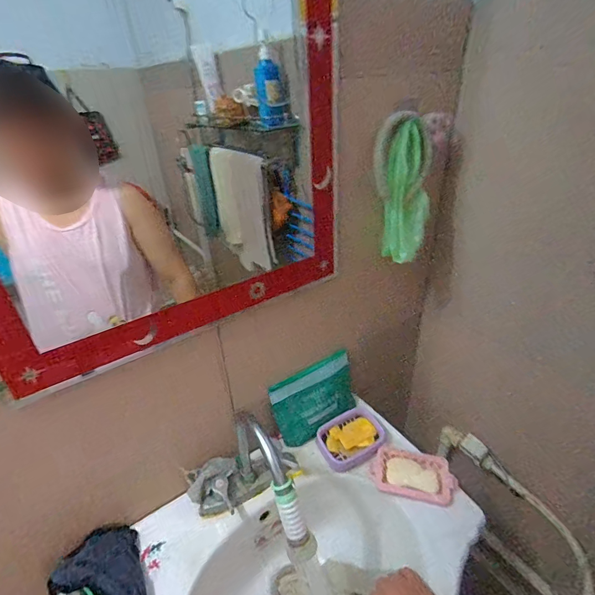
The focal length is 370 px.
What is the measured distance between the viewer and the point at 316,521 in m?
0.699

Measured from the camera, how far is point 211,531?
1.991ft

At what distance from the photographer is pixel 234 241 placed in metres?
1.292

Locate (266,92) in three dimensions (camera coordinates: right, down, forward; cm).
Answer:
(-8.3, -54.7, 97.8)

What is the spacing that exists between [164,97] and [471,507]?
2155mm

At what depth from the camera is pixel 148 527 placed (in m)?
0.619

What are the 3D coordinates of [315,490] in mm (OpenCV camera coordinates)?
(35, 373, 711)

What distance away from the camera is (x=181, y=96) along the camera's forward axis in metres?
1.922

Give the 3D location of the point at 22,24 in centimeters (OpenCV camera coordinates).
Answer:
(-119.2, -118.5, 159.3)

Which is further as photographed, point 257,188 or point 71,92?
point 71,92

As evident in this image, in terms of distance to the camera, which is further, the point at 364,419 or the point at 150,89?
the point at 150,89

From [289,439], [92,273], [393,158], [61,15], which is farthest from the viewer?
[61,15]

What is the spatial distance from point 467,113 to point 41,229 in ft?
2.932

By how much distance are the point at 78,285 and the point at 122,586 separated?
60.4 cm

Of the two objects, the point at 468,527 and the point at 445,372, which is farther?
the point at 445,372

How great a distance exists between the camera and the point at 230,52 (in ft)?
3.812

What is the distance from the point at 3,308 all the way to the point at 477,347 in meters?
0.835

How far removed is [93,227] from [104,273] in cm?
10.6

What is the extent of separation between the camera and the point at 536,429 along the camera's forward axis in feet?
2.509

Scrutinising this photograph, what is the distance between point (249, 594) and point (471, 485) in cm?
56.5

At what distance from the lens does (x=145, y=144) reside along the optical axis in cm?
204.8

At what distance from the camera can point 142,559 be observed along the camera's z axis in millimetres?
576

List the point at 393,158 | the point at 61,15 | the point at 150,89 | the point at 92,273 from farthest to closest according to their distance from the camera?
the point at 150,89 → the point at 61,15 → the point at 92,273 → the point at 393,158
